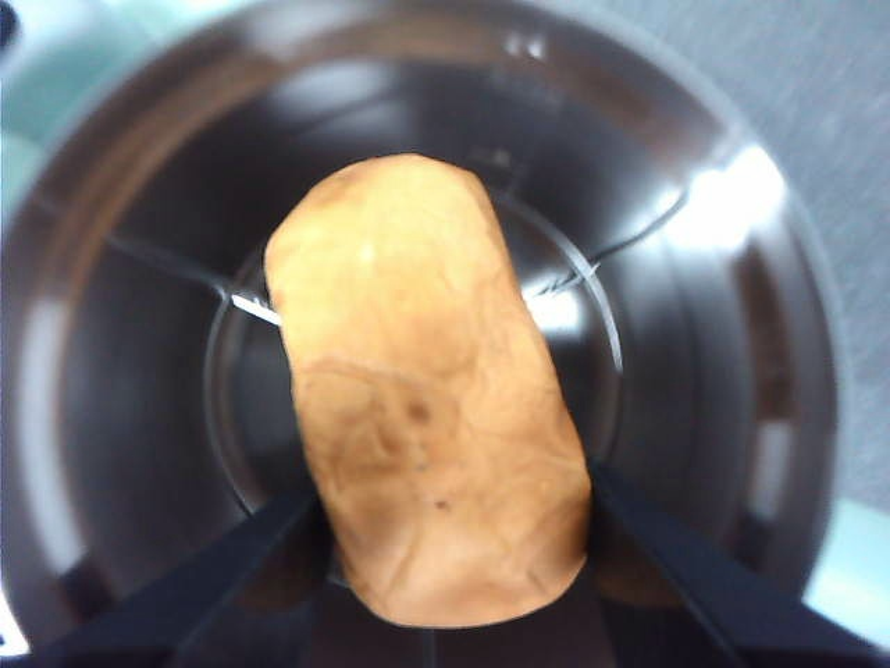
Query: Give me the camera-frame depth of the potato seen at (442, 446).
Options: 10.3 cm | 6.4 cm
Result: 10.3 cm
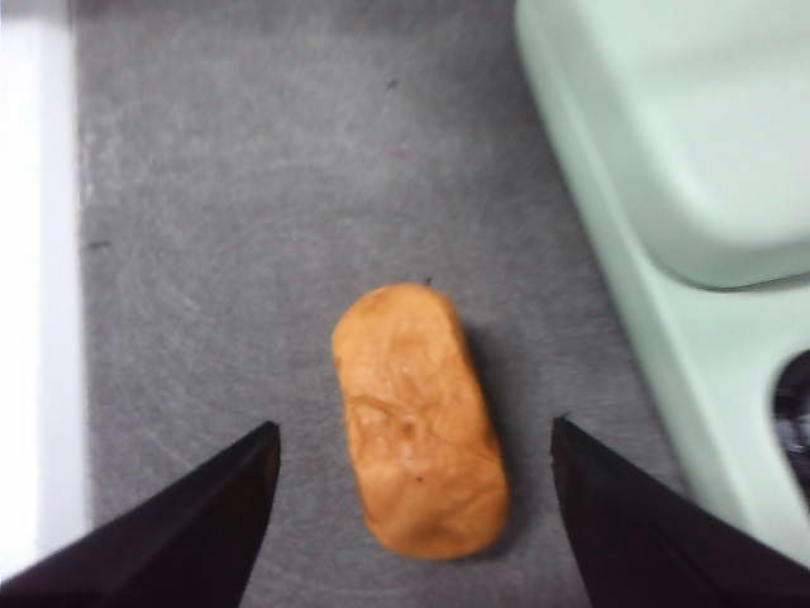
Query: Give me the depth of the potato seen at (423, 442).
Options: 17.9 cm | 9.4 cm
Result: 17.9 cm
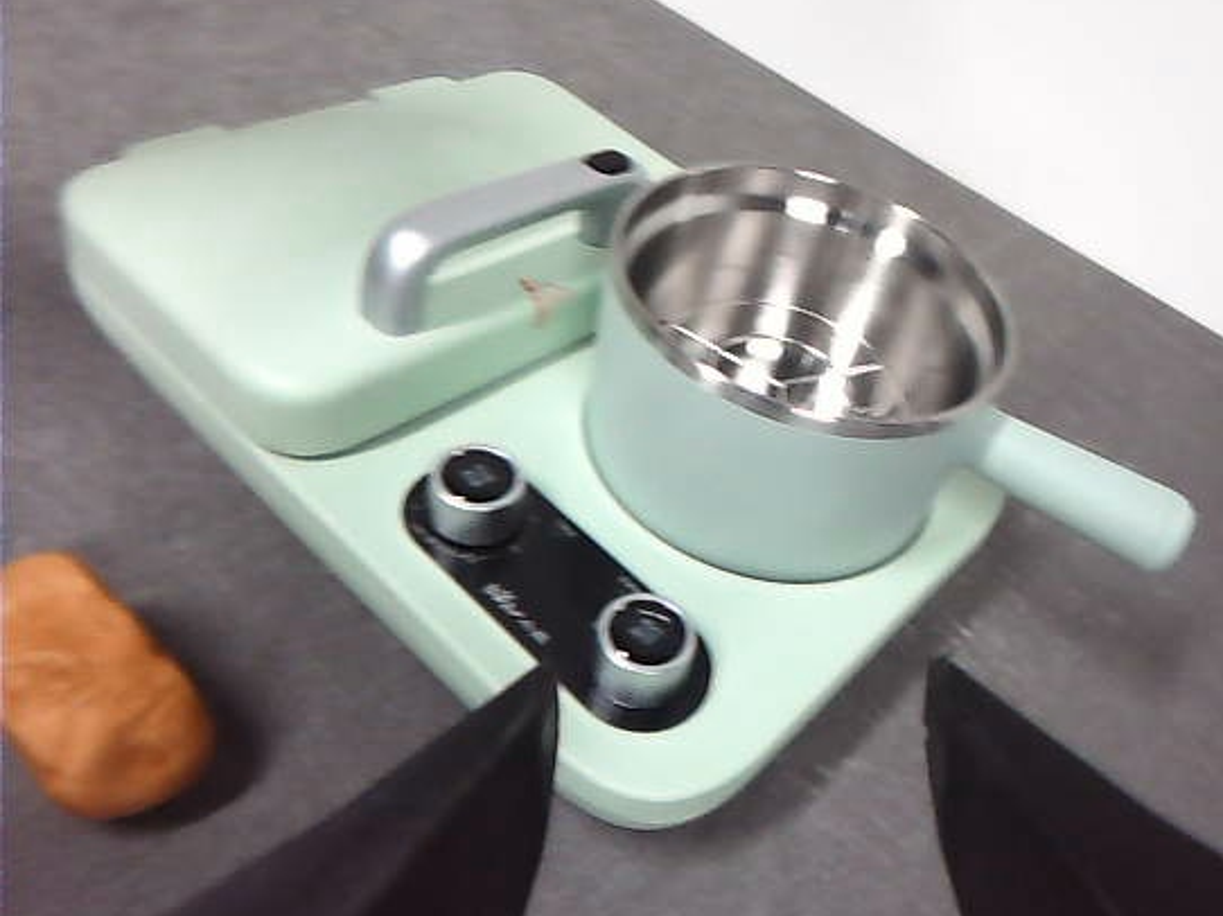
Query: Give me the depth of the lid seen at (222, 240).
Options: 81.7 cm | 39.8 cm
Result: 39.8 cm
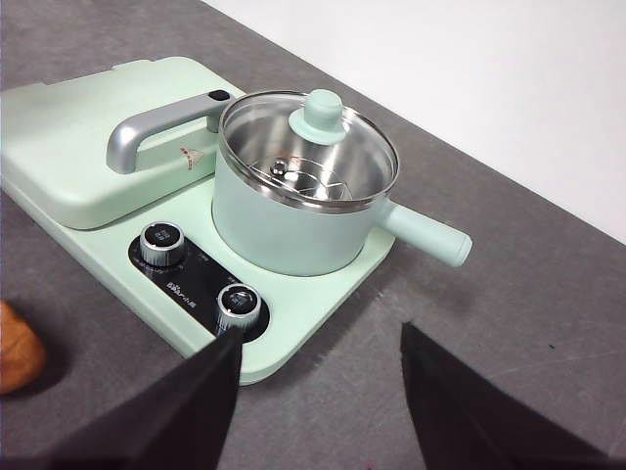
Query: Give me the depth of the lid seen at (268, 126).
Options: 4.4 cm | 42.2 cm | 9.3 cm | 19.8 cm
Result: 42.2 cm
